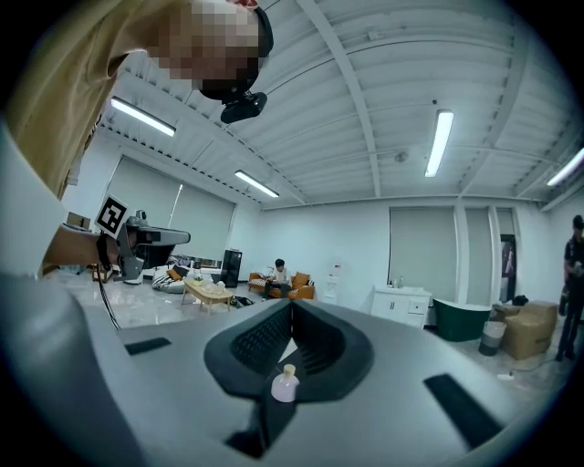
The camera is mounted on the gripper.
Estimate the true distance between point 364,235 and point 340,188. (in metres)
Approximately 1.21 m.

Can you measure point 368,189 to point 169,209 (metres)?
Approximately 4.94 m.

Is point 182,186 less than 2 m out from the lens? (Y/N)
N.

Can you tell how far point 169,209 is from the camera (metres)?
Approximately 2.92 m.

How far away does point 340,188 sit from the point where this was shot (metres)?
Approximately 2.98 m.

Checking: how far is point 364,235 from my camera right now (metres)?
Approximately 2.83 m.

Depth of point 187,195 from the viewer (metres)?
Approximately 3.25 m.

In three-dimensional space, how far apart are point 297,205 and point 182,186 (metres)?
Approximately 3.32 m.

